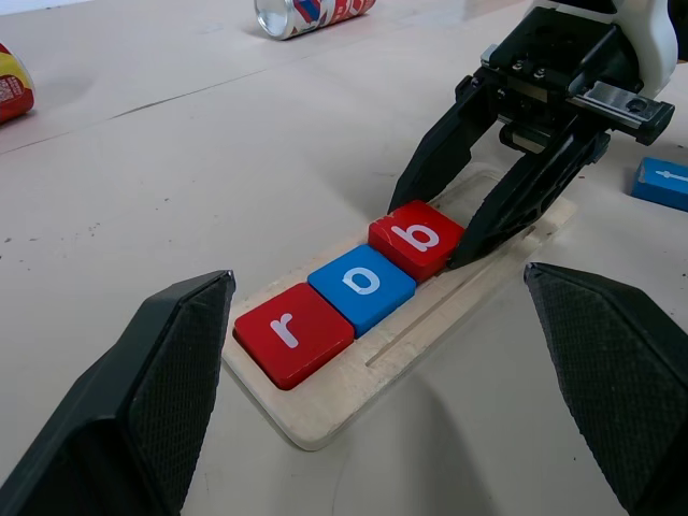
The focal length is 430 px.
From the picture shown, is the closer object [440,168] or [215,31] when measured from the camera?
[440,168]

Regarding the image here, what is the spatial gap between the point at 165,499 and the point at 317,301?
9.4 cm

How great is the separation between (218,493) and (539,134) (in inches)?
7.04

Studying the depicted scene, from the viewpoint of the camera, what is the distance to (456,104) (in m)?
0.193

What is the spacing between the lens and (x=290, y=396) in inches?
5.22

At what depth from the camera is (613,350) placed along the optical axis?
0.072 metres

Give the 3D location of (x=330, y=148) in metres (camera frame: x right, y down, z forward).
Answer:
(-0.008, -0.065, 0.254)

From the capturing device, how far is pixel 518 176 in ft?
0.533

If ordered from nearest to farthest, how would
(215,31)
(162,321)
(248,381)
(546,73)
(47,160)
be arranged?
(162,321), (248,381), (546,73), (47,160), (215,31)

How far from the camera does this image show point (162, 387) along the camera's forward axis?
65 mm

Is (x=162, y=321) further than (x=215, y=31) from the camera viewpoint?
No

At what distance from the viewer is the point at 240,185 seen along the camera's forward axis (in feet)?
0.739

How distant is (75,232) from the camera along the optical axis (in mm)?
196

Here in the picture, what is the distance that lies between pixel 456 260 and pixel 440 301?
0.061 feet

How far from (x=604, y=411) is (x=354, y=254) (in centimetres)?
11.2

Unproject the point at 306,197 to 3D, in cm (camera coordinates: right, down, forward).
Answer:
(-1.9, -3.1, 21.8)

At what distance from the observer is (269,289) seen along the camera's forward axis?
16.6 centimetres

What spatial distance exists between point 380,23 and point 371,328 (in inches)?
15.96

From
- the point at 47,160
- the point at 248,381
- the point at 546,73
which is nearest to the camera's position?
the point at 248,381

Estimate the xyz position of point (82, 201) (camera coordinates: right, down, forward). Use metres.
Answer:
(-0.134, -0.029, 0.214)

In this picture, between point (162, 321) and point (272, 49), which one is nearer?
point (162, 321)

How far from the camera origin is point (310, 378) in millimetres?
137

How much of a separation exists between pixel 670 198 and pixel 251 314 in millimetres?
212
